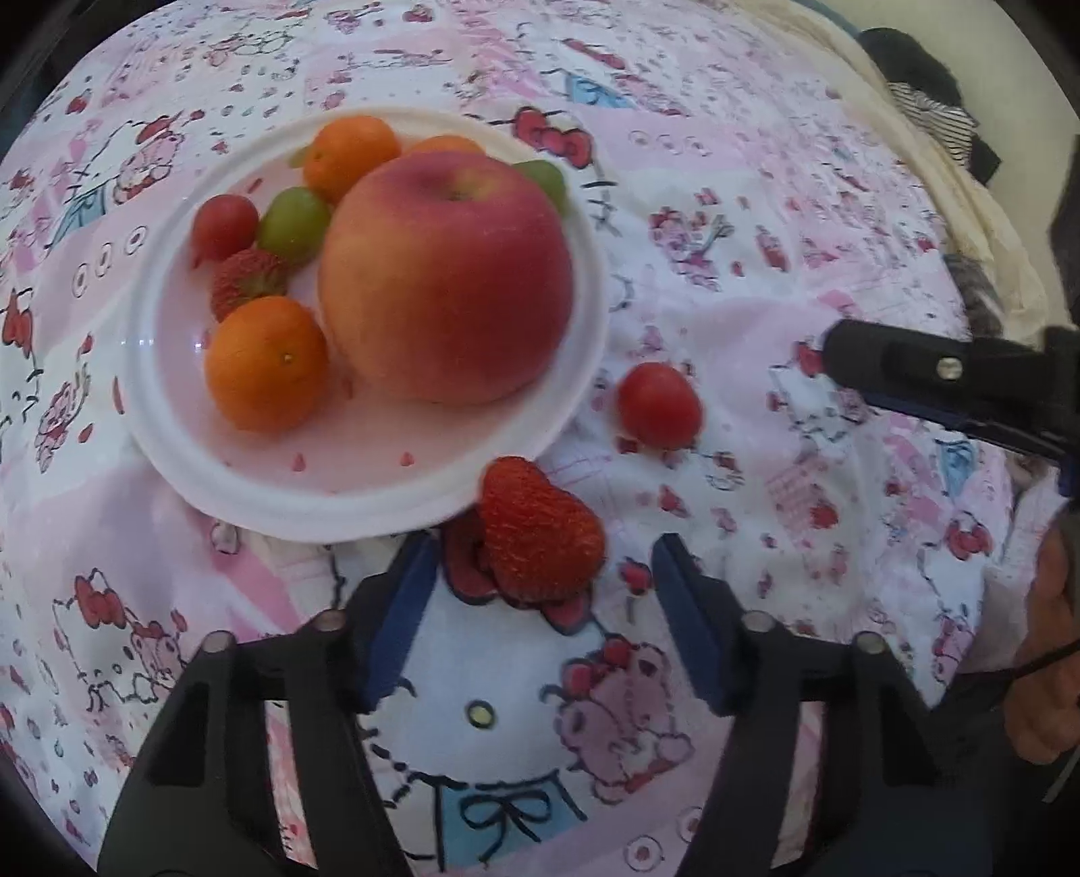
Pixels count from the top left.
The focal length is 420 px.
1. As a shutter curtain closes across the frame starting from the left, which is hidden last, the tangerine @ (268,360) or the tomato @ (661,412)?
The tomato
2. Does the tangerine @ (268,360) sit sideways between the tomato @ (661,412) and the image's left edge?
Yes
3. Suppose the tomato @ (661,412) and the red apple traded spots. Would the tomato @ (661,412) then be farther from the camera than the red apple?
No
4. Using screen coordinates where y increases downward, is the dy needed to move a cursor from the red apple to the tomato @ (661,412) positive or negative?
Positive
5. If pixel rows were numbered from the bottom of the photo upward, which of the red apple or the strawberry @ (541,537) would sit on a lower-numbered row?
The strawberry
